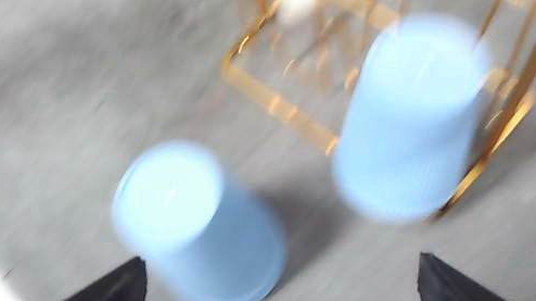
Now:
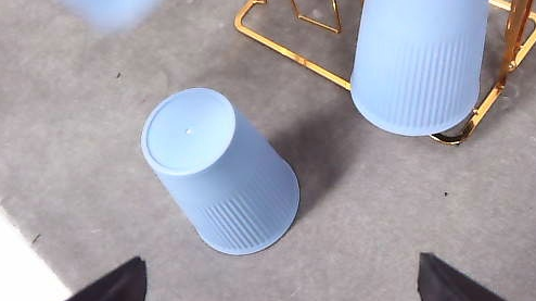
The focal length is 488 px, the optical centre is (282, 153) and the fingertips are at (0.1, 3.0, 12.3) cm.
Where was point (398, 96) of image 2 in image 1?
[382, 186]
